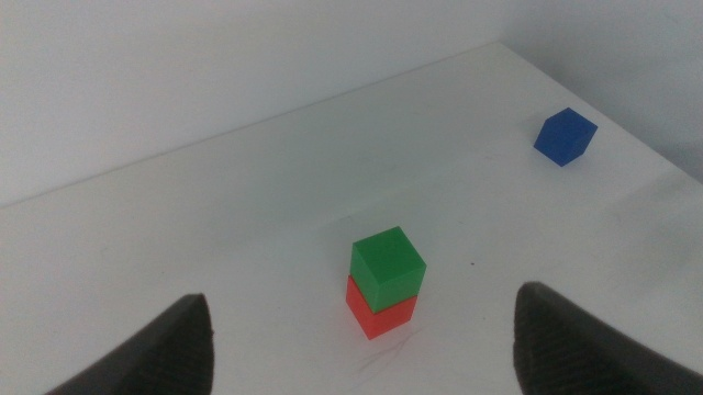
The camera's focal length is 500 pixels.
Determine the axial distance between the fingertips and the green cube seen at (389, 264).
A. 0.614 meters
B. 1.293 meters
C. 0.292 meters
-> C
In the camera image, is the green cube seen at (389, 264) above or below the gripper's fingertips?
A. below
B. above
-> B
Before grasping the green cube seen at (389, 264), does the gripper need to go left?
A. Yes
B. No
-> B
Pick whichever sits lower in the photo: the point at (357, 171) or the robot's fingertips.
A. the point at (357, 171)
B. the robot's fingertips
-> B
